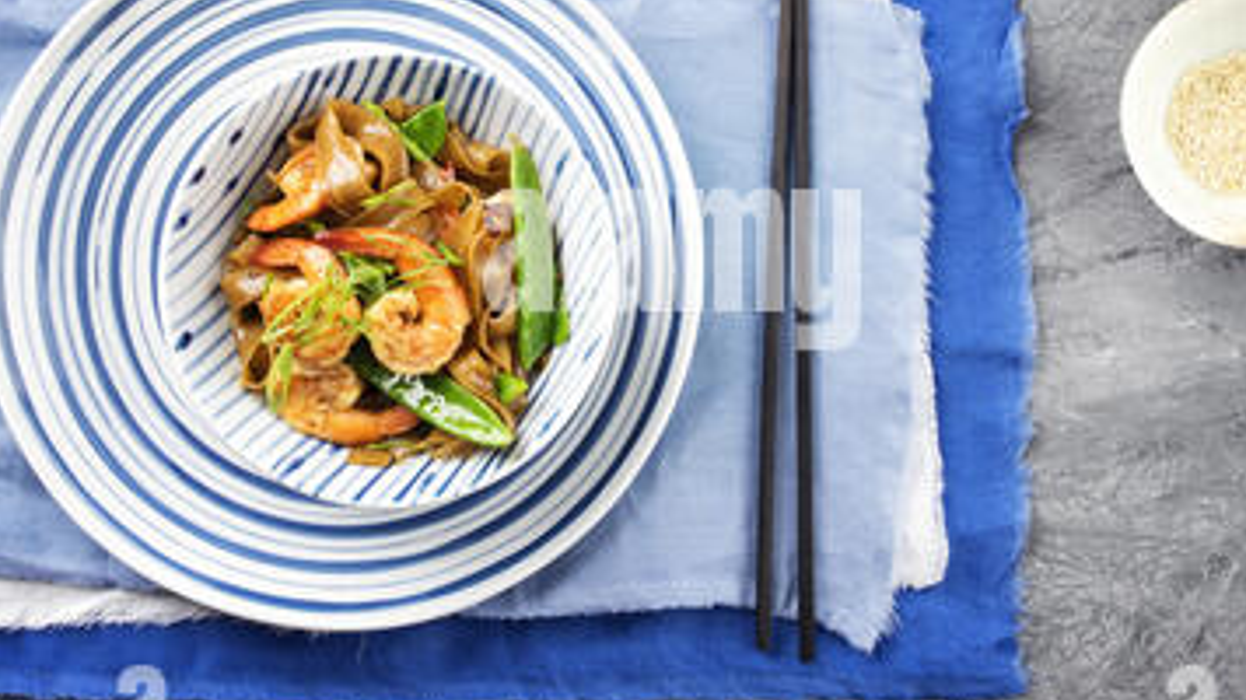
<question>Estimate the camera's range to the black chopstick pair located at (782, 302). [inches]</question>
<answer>Depth: 22.6 inches.</answer>
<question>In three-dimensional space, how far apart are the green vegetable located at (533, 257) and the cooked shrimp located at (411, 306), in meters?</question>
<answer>~0.041 meters</answer>
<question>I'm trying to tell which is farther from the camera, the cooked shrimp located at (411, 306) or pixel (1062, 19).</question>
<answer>Pixel (1062, 19) sits farther back.</answer>
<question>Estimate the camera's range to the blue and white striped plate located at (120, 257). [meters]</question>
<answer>Its depth is about 0.523 meters.</answer>
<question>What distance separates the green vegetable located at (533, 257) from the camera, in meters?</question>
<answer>It's roughly 0.517 meters from the lens.</answer>
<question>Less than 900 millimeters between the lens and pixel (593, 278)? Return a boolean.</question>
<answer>True</answer>
